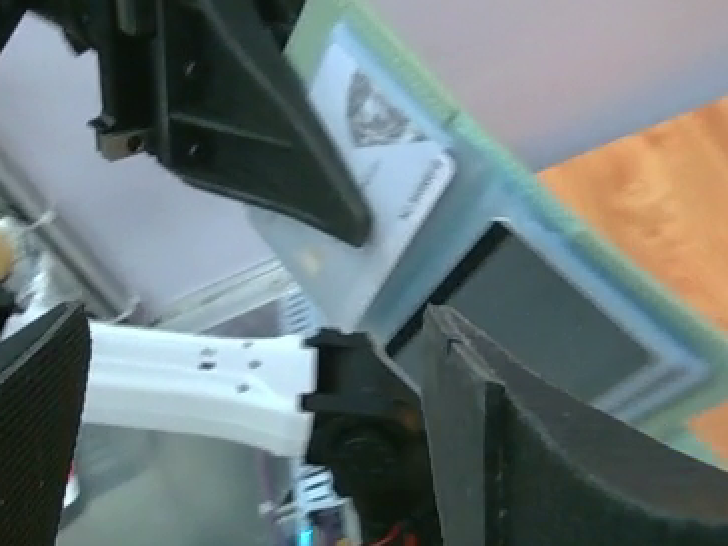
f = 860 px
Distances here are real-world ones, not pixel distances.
The straight-line distance between the spot at pixel x=308, y=277 and the spot at pixel x=617, y=56 is 564 millimetres.
Subtracting the depth of the spot at pixel x=250, y=36 from that of the spot at pixel x=617, y=56 gives 509 millimetres.
The depth at the spot at pixel x=425, y=22 is 720 millimetres.
Given the spot at pixel x=308, y=277 and the spot at pixel x=571, y=154, the farther one from the lens is the spot at pixel x=571, y=154.
